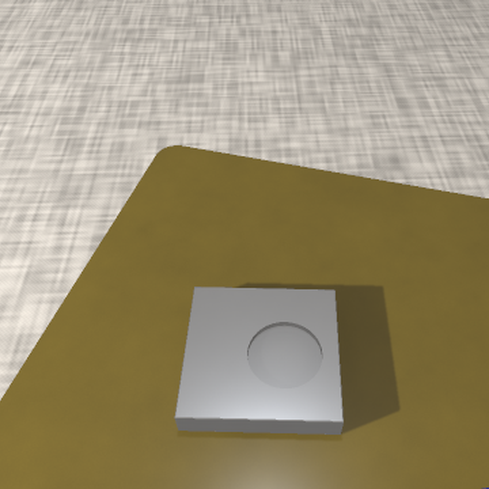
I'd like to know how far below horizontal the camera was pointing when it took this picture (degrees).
48 deg.
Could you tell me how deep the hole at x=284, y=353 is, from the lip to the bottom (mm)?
4 mm.
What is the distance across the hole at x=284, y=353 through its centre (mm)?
43 mm.
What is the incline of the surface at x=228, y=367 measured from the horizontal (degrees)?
0 deg.
